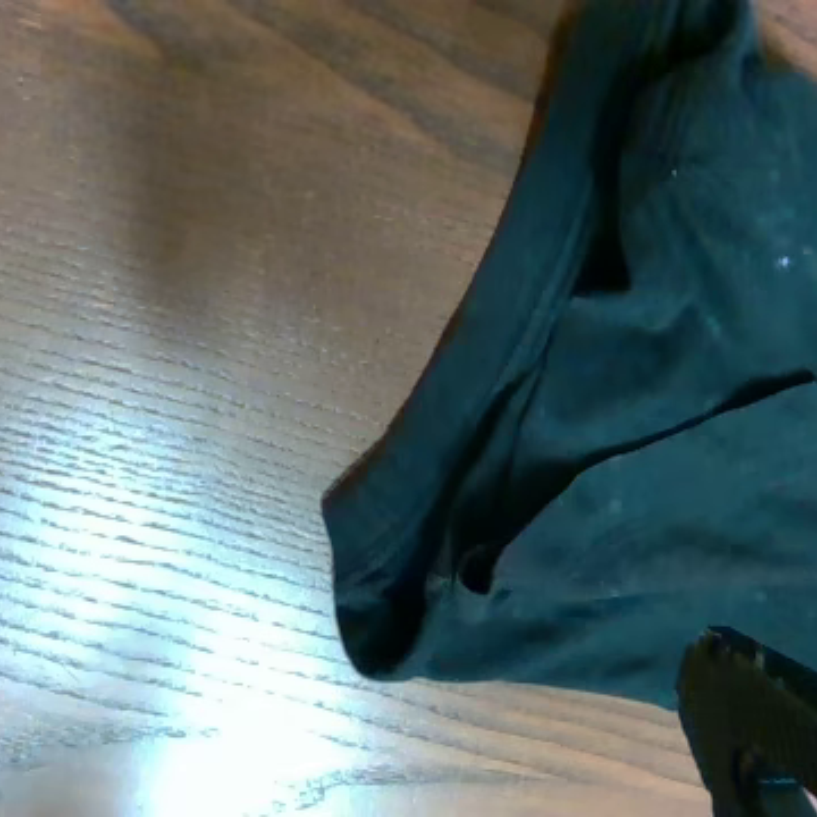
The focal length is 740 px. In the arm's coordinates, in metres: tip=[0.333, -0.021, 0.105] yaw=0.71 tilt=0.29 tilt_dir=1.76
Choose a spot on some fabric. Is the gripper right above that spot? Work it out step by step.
Fabric: pixel (706, 441)
Going straight down, the gripper lands at: (273, 446)
Error right in the image ~ 0.132 m
Error up in the image ~ -0.001 m
Image right, in the arm's axes = (cos(yaw), sin(yaw)) = (cos(0.71), sin(0.71)) = (0.758, 0.652)
Image up, in the arm's axes = (-sin(yaw), cos(yaw)) = (-0.652, 0.758)
Move = error right * image right + error up * image up = 0.132 * (0.758, 0.652) + (-0.001) * (-0.652, 0.758) = (0.101, 0.085) m
Goal = tip + move = (0.333, -0.021) + (0.101, 0.085) = (0.434, 0.064) m
Length of the move = sqrt(0.101**2 + 0.085**2) = 0.132 m
Lined up (within 0.02 m)? 0.132 >= 0.02, so no
